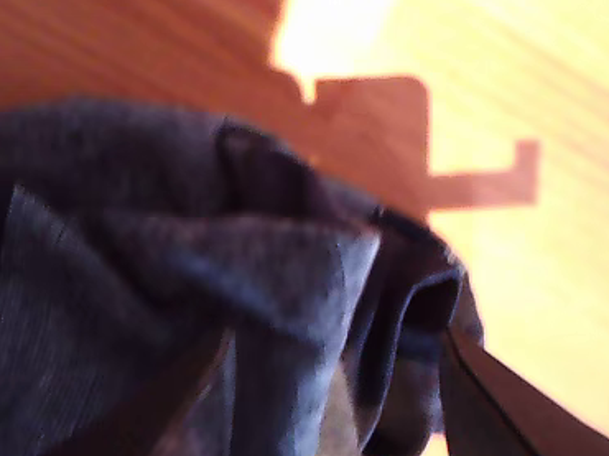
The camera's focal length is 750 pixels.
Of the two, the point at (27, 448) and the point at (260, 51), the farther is the point at (260, 51).
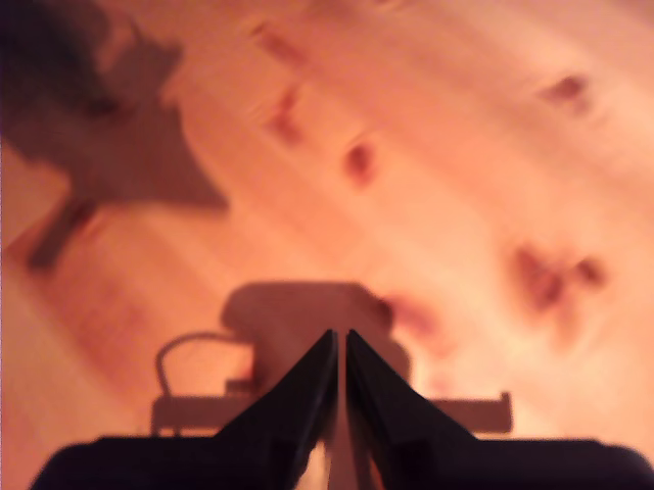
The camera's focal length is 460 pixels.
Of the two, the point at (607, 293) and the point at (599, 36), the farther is the point at (599, 36).
